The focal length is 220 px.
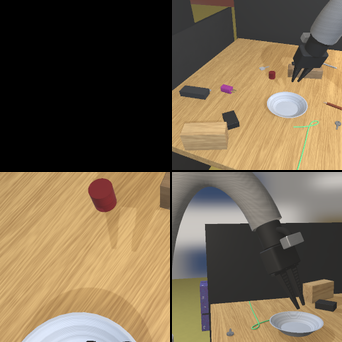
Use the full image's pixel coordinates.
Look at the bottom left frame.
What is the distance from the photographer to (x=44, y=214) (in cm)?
30.2

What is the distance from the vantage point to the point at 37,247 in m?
0.285

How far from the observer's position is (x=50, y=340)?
221mm

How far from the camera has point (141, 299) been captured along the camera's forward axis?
8.64 inches

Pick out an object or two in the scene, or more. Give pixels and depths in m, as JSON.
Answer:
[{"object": "cylinder", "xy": [103, 195], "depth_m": 0.250}]
